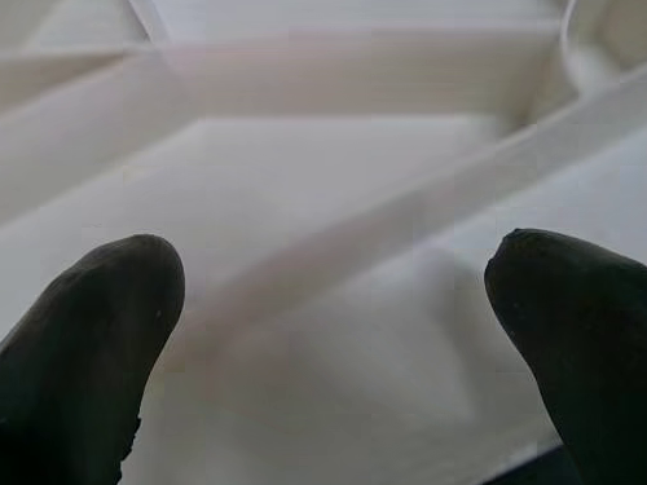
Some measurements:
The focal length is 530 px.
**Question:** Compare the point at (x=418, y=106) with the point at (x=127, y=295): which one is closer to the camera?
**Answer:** point at (x=127, y=295)

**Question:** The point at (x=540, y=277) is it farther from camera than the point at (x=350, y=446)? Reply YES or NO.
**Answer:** NO

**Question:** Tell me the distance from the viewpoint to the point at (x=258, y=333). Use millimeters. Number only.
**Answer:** 122

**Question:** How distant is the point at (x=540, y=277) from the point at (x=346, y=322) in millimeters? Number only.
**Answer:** 47

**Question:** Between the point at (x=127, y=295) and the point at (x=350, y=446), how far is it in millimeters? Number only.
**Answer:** 59

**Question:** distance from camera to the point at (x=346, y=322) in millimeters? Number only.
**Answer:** 122

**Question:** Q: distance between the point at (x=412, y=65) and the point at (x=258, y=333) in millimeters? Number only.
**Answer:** 76

